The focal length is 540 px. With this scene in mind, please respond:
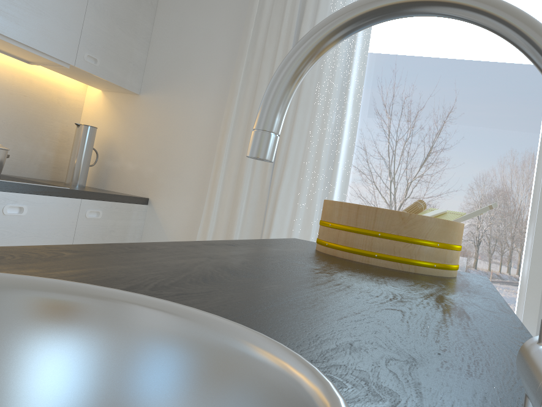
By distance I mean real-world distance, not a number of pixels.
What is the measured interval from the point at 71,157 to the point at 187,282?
271 cm

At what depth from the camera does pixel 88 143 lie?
3105mm

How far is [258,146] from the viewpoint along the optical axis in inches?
10.0

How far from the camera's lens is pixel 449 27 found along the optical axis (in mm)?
2773

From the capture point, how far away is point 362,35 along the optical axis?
9.13 feet

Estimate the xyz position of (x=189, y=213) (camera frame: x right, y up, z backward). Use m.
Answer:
(-0.46, -0.06, -3.09)

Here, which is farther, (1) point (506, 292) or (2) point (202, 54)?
(2) point (202, 54)

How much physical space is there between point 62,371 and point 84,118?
3.12 m

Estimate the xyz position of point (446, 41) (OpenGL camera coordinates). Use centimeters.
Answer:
(92, 84, -278)

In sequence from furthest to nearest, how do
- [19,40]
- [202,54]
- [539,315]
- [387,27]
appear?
[202,54] → [387,27] → [539,315] → [19,40]

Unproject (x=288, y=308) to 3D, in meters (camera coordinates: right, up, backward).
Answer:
(0.02, -0.11, -0.58)

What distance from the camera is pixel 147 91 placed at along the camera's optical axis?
3.22 meters

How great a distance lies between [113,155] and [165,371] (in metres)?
2.97

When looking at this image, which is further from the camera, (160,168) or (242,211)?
(160,168)

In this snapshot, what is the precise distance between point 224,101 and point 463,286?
2.14 meters

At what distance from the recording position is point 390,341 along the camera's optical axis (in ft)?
1.66

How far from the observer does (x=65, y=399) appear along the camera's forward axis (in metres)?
0.47

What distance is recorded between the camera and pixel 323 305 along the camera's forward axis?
0.63 metres

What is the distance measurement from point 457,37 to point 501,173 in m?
0.74

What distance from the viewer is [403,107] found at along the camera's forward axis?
2.83 metres

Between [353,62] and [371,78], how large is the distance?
7.4 inches

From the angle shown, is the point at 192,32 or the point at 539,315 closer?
the point at 539,315

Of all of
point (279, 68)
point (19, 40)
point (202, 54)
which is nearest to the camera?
point (279, 68)
